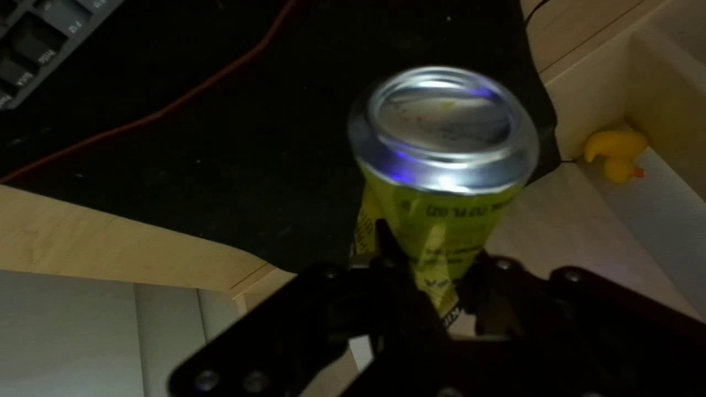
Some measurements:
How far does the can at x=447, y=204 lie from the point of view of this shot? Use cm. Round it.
12
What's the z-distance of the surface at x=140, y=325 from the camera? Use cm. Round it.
84
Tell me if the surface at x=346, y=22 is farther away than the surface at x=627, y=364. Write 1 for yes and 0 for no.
1
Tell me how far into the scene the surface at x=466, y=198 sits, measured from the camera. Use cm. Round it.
11
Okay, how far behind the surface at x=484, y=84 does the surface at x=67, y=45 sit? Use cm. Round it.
8
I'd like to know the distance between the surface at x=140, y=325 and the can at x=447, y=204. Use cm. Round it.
90
